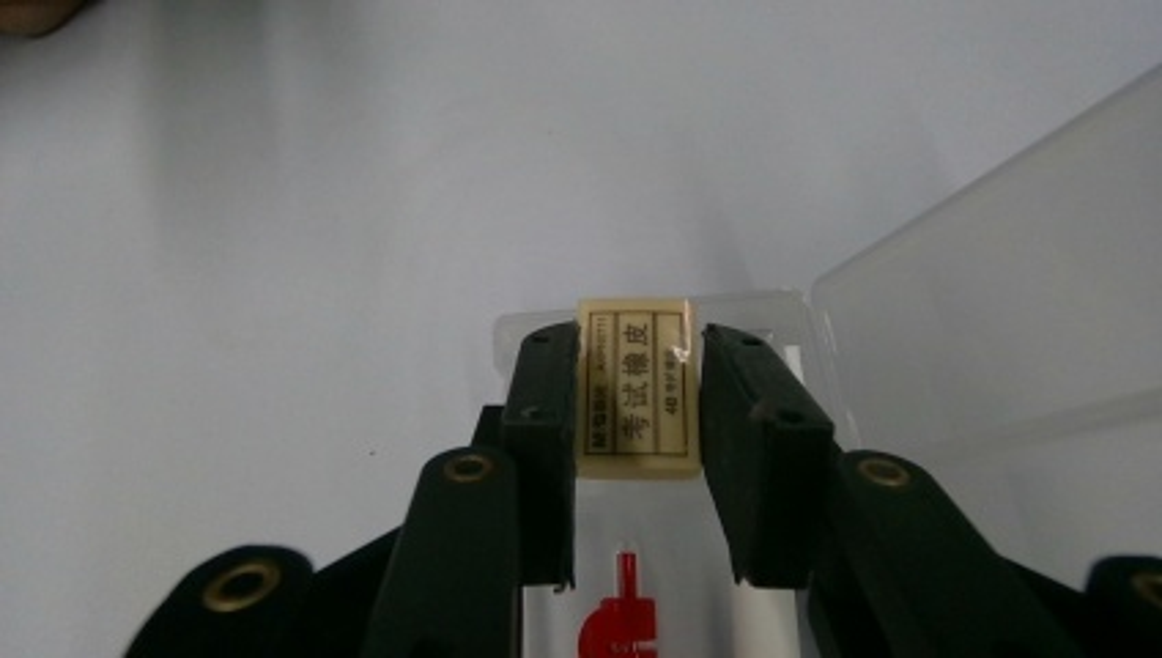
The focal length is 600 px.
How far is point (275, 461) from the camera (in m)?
0.15
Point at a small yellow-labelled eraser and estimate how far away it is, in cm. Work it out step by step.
Position in the image: (634, 360)
Endpoints: (638, 300), (638, 478)
Span in pixels = 478 - 300 = 178 px
Physical span ≈ 3.1 cm
Distance from the camera = focal length · physical span / span in pixels = 600 · 3.1 / 178 = 10.4 cm
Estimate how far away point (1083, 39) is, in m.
0.18
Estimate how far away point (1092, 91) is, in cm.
17.8
